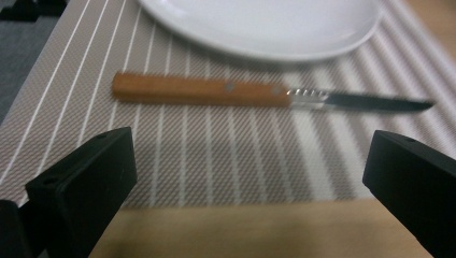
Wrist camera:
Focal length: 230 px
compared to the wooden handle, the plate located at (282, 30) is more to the right in this shot.
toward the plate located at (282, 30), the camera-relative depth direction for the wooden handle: farther
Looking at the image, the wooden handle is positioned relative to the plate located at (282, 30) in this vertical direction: down.
